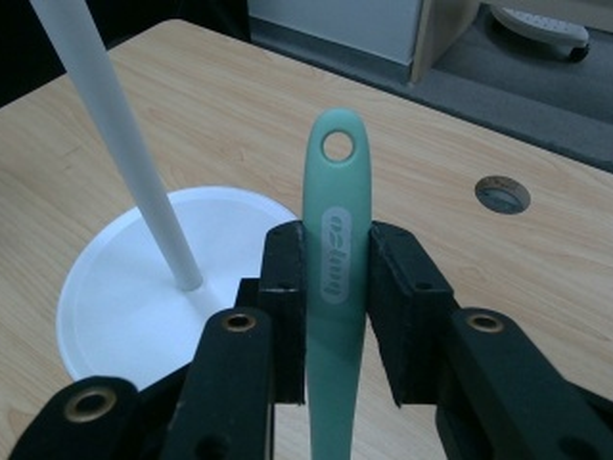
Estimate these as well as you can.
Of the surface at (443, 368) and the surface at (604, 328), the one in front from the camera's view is the surface at (443, 368).
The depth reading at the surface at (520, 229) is 36.5 centimeters.
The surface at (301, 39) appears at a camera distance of 170.6 centimeters.
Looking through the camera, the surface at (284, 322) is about 7.6 centimeters away.
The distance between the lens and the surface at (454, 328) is 7.0 centimeters.
